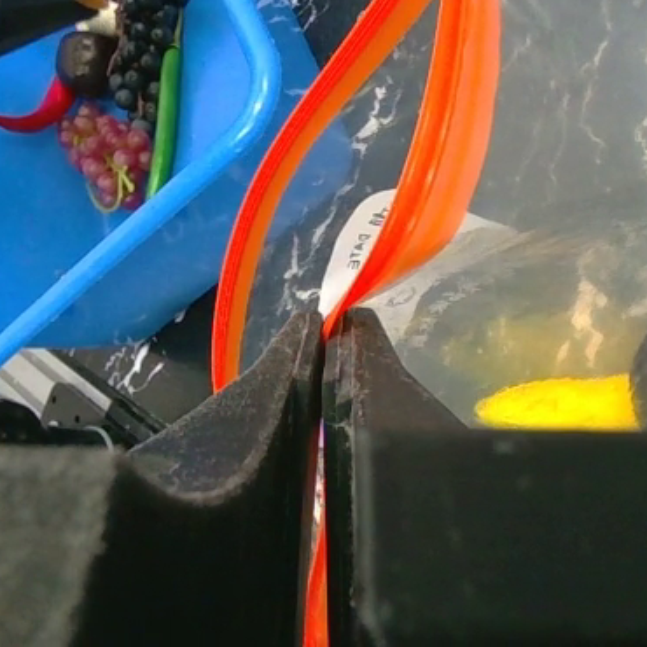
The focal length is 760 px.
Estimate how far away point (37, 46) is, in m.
0.721
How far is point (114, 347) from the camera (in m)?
0.609
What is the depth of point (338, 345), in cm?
12.1
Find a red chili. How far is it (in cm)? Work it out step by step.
Position in the image: (46, 114)
Opposite edges: (5, 130), (70, 92)
Size in the image = √((70 − 5)² + (130 − 92)²) = 75 px
Physical size ≈ 6.9 cm
Depth = focal length × physical size / size in the image = 760 × 6.9 / 75 = 69.9 cm
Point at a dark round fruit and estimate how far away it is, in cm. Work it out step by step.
Position in the image: (83, 56)
Opposite edges: (77, 94), (90, 33)
Size in the image = √((90 − 77)² + (94 − 33)²) = 62 px
Physical size ≈ 5.5 cm
Depth = focal length × physical size / size in the image = 760 × 5.5 / 62 = 67.4 cm
